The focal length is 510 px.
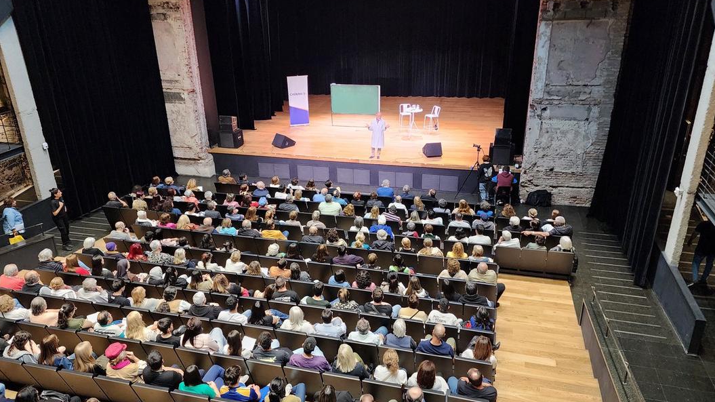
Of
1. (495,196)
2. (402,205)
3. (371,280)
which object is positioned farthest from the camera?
(495,196)

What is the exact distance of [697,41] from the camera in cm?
774

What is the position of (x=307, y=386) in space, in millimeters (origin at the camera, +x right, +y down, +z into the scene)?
(-545, 2016, 5455)

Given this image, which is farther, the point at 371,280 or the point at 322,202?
the point at 322,202

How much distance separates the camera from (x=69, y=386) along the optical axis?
18.1ft

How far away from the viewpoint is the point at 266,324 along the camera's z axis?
6.25 metres

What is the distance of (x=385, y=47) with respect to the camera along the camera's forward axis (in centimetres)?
2074

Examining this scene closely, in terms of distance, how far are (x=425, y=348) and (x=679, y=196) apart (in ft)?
17.6

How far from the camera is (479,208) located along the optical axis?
11.0m

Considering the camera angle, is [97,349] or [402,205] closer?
[97,349]

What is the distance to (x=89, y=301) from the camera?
6.70 m

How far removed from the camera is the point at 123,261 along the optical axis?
7.70 meters

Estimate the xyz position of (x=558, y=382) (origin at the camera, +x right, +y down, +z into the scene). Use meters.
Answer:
(2.49, 2.25, 6.26)

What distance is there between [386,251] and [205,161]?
8365 millimetres

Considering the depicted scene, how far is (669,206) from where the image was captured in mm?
10597

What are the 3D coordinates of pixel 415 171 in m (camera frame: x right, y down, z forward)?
(1.53, -0.77, 13.34)

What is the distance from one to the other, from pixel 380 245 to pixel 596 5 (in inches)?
283

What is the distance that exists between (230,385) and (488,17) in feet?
58.5

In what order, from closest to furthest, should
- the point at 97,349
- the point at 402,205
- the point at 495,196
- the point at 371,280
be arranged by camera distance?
the point at 97,349, the point at 371,280, the point at 402,205, the point at 495,196

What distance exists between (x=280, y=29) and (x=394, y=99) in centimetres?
543

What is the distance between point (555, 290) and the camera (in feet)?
28.8

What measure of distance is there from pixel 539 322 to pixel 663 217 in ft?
14.5

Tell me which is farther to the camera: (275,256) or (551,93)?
(551,93)
